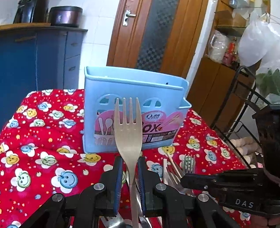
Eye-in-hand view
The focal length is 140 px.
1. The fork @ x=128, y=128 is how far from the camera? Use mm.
Looks like 133 mm.
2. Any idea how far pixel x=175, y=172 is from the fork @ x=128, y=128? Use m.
~0.148 m
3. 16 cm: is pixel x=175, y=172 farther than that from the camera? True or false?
True.
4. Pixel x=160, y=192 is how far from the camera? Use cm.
The camera is 7.0 cm from pixel x=160, y=192.
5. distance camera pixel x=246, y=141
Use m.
0.460 m from the camera.
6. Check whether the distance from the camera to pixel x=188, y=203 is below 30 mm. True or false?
False.
